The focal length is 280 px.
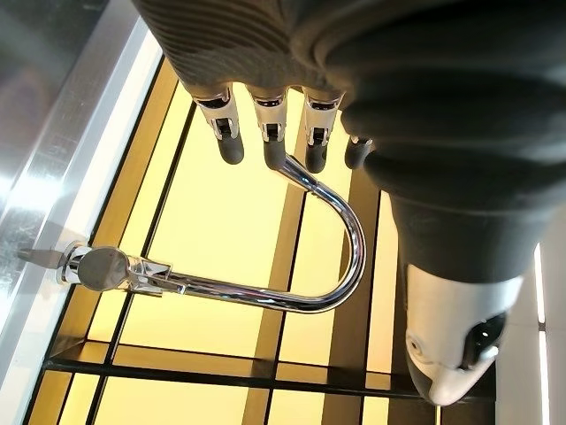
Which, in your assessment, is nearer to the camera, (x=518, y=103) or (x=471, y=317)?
(x=518, y=103)

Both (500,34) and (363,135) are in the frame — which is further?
(363,135)

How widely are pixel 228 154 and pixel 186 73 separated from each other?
77 millimetres

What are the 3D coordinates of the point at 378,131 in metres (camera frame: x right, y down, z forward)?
(0.019, -0.020, 0.060)

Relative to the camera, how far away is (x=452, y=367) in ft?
0.262

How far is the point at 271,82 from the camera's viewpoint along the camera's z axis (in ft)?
0.302

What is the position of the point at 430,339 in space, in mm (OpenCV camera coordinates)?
(40, 32, 79)

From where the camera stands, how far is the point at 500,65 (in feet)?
0.146

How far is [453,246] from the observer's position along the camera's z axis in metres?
0.062

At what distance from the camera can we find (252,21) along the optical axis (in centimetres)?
6.4

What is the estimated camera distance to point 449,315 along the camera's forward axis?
7.1cm

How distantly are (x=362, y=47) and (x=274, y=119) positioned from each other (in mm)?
104

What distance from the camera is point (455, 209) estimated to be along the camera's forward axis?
0.180 ft

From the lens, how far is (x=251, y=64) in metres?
0.083

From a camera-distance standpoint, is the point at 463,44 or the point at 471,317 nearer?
the point at 463,44

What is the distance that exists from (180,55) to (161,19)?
0.014 m

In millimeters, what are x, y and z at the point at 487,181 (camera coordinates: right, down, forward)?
(37, -8, 52)

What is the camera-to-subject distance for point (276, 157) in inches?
6.85

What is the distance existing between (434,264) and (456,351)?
0.096 feet

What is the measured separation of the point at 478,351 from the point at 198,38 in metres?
0.109

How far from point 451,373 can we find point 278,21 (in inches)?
4.02
